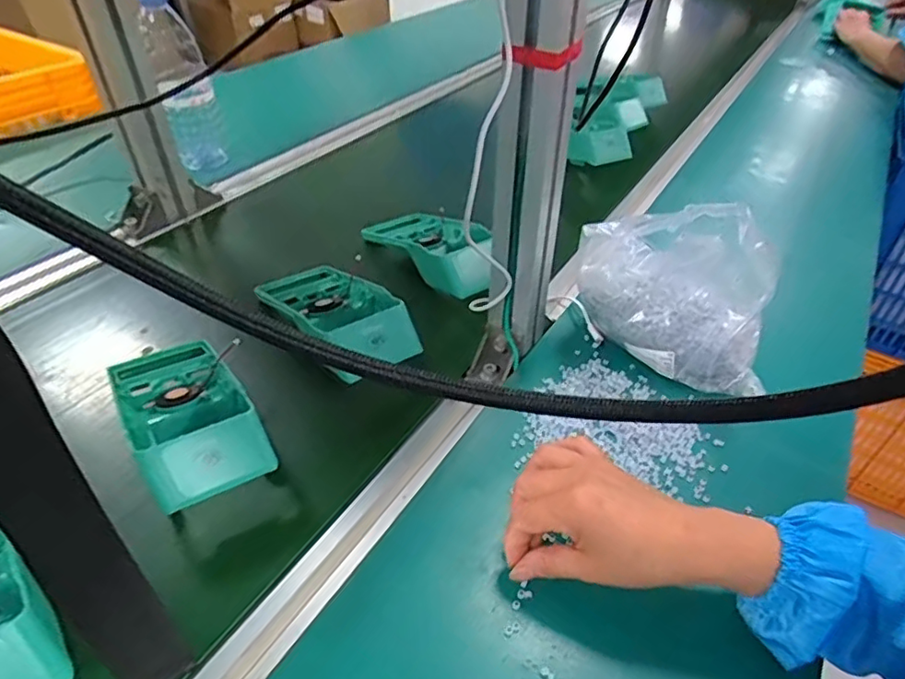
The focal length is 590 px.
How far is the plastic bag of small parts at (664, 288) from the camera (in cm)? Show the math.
Edges: (576, 287), (775, 287)
Actual size ≈ 18.2 cm
Size in pixels = 775 - 576 = 199 px
Distance = focal length * actual size / size in pixels = 590 * 18.2 / 199 = 54.0 cm
